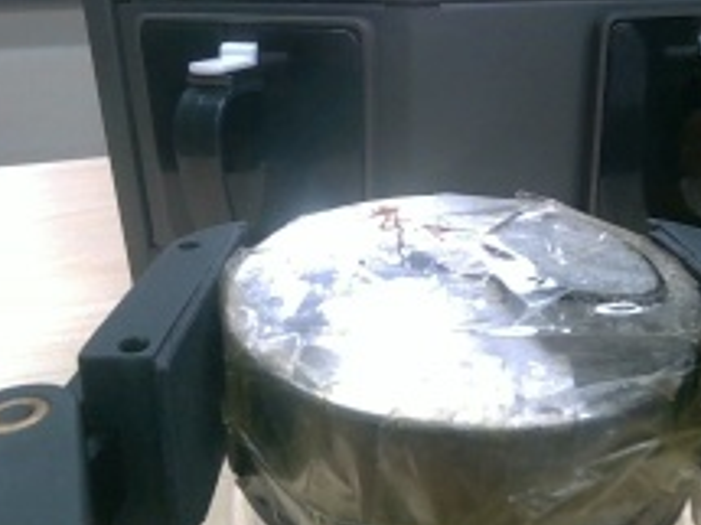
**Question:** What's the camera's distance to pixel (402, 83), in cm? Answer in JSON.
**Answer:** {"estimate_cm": 16.7}

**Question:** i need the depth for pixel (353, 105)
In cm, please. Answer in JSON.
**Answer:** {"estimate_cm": 17.5}

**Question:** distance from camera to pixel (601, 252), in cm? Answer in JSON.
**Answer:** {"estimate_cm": 9.0}

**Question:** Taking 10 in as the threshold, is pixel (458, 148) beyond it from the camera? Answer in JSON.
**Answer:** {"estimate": false}

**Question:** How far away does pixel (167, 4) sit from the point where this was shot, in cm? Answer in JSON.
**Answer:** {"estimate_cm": 19.8}

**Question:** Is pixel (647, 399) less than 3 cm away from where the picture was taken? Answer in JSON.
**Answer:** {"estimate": false}

